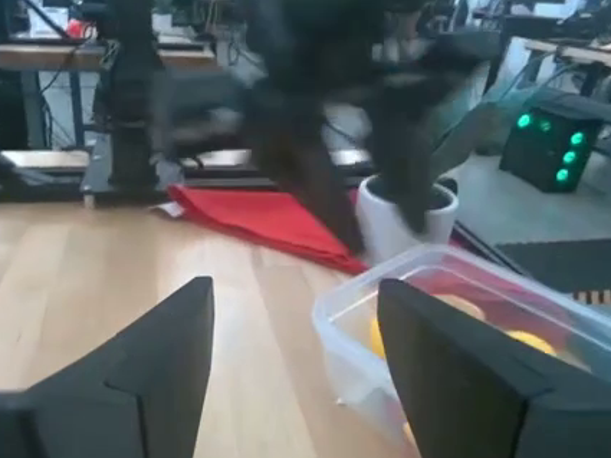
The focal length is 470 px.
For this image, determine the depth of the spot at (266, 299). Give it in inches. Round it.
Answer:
17 inches
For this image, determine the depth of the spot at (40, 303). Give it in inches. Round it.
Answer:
15 inches
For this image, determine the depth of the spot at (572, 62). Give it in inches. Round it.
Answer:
132 inches
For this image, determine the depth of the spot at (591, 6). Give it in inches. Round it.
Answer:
138 inches
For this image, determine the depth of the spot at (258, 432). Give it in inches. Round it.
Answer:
12 inches
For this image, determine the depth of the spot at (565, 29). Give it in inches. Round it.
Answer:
136 inches
